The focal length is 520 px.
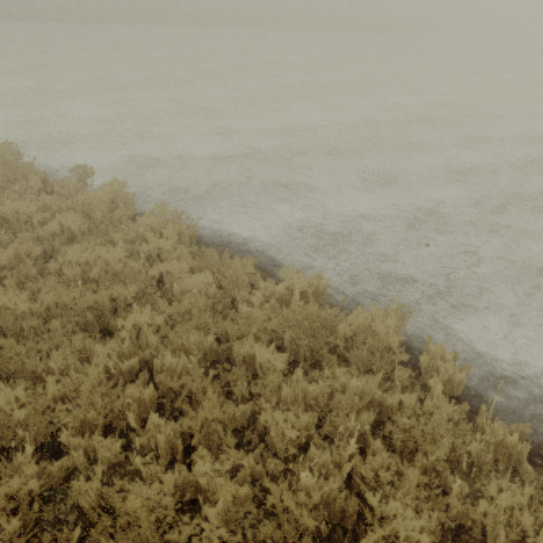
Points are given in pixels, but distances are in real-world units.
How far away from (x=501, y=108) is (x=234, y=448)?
19062 mm

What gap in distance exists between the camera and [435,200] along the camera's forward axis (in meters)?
10.5

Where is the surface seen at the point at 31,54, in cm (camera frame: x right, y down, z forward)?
(-1312, -1185, 2969)

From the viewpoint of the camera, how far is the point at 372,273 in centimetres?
771

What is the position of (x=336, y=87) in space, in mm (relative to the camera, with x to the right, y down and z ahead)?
(2869, -8050, 23233)

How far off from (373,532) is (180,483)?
59.4 inches

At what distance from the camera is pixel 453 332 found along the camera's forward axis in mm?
6446

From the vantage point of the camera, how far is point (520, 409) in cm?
517

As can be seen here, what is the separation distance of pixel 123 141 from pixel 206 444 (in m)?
11.2

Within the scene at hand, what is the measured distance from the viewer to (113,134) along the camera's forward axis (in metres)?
14.6

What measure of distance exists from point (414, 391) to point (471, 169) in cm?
876

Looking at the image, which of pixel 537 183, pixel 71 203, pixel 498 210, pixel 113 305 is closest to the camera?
pixel 113 305

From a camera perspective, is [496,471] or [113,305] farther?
[113,305]

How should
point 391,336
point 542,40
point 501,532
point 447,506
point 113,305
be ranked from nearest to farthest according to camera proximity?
1. point 501,532
2. point 447,506
3. point 391,336
4. point 113,305
5. point 542,40

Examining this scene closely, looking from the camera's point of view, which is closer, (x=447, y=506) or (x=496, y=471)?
(x=447, y=506)

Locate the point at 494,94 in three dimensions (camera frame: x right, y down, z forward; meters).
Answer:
(9.81, -7.75, 22.91)

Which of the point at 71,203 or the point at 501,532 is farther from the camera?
the point at 71,203

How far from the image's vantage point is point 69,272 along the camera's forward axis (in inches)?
261

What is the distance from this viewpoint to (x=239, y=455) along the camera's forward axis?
14.0 ft

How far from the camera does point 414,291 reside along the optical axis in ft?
23.9

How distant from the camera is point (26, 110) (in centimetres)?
1725
